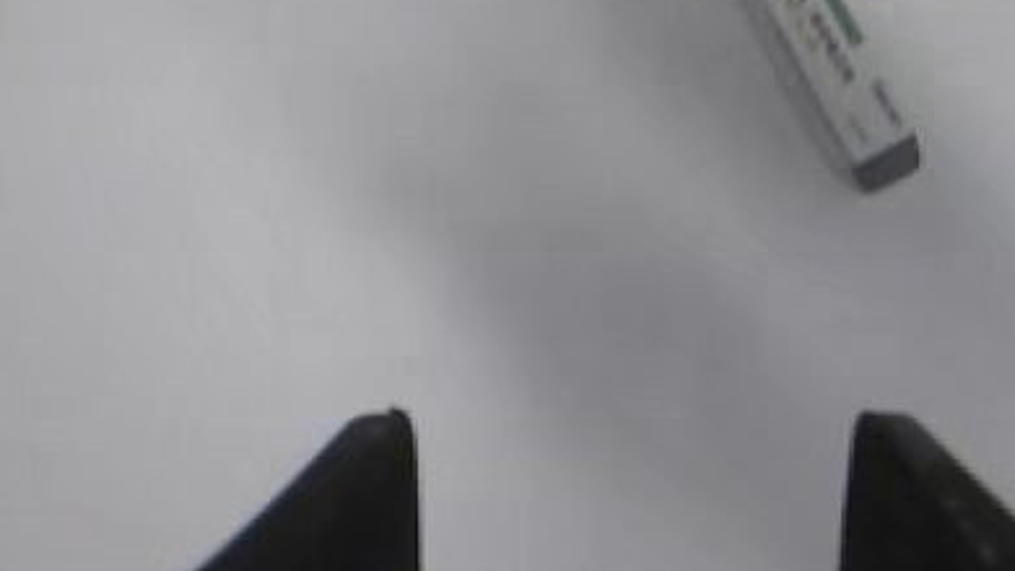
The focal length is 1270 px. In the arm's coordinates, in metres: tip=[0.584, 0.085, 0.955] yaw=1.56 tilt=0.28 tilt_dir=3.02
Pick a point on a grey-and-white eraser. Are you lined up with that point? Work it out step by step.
Grey-and-white eraser: at (829, 40)
Where the gripper would land: (592, 235)
Gap right in the picture ≈ 0.052 m
Gap up in the picture ≈ 0.045 m
Picture right, in the arm's axes = (cos(yaw), sin(yaw)) = (cos(1.56), sin(1.56)) = (0.011, 1.000)
Picture up, in the arm's axes = (-sin(yaw), cos(yaw)) = (-1.000, 0.011)
Move = gap right × picture right + gap up × picture up = 0.052 × (0.011, 1.000) + 0.045 × (-1.000, 0.011) = (-0.044, 0.052) m
Target = tip + move = (0.584, 0.085) + (-0.044, 0.052) = (0.540, 0.137) m
Distance to move = √((-0.044)² + 0.052²) = 0.068 m
Lined up (within 0.02 m)? 0.068 ≥ 0.02, so no
